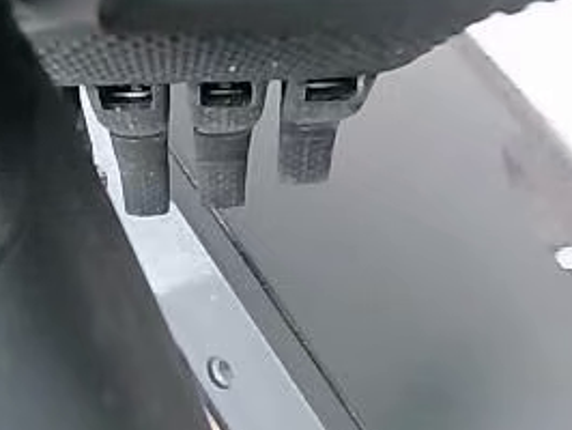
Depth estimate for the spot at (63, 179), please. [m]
It's roughly 0.062 m from the lens.
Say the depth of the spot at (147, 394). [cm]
Roughly 7.2 cm.
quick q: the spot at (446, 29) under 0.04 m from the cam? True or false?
False
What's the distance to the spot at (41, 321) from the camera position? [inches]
I'd estimate 2.3 in.
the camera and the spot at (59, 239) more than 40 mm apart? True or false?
True
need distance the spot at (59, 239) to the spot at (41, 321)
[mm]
~8 mm
